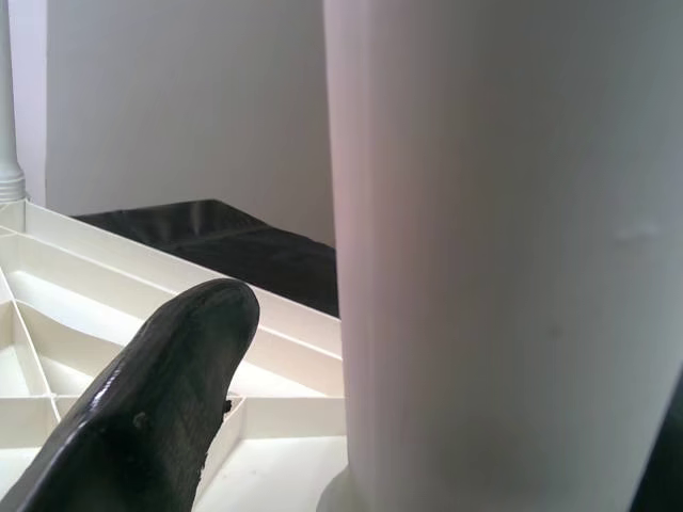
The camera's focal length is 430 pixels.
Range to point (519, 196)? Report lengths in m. 0.058 metres
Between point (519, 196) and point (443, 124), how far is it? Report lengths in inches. 0.6 inches
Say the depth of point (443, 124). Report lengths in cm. 6.3 centimetres
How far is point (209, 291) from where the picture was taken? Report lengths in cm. 8.4 centimetres
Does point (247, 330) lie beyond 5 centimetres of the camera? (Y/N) Y
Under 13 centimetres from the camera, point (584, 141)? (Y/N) Y
